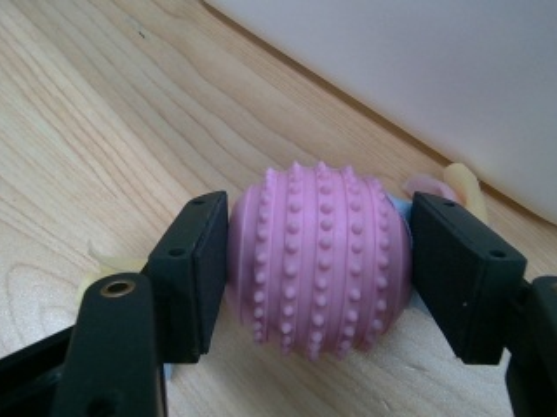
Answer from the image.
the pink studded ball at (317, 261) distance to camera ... 9.1 cm.
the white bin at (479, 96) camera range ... 12.3 cm.
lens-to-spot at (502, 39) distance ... 10.6 cm.
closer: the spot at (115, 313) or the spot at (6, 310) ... The spot at (115, 313).
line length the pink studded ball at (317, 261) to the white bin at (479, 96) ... 8.3 cm.
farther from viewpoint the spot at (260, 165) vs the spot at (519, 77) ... The spot at (260, 165).
